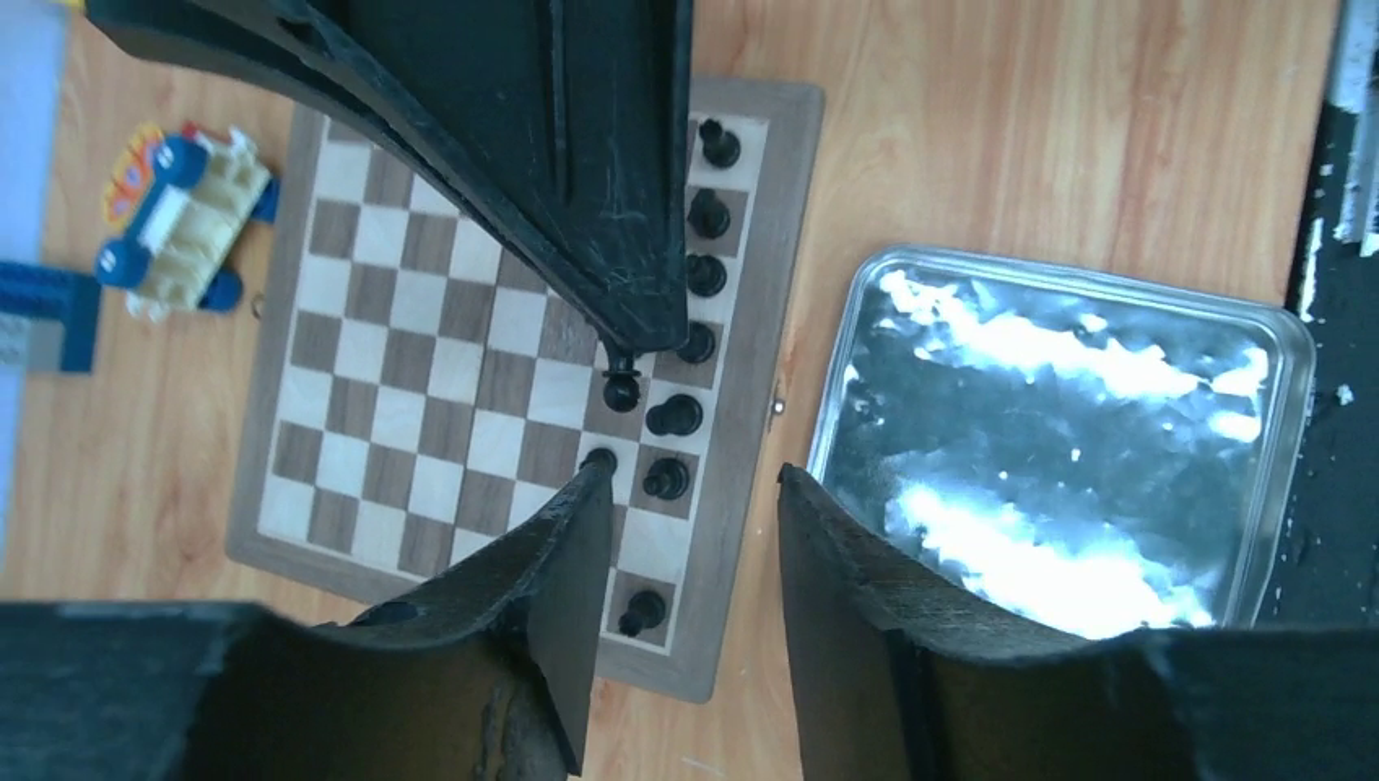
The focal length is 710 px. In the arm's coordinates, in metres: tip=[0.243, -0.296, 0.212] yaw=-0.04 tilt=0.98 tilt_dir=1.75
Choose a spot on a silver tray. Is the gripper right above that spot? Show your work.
Silver tray: pixel (1065, 407)
Spot straight below the gripper: (816, 456)
Error right in the image ≈ 0.108 m
Error up in the image ≈ 0.023 m
Image right, in the arm's axes = (cos(yaw), sin(yaw)) = (cos(-0.04), sin(-0.04)) = (0.999, -0.040)
Image up, in the arm's axes = (-sin(yaw), cos(yaw)) = (0.040, 0.999)
Move = error right × image right + error up × image up = 0.108 × (0.999, -0.040) + 0.023 × (0.040, 0.999) = (0.109, 0.019) m
Goal = tip + move = (0.243, -0.296) + (0.109, 0.019) = (0.352, -0.277) m
Distance to move = √(0.109² + 0.019²) = 0.111 m
Lined up (within 0.02 m)? 0.111 ≥ 0.02, so no
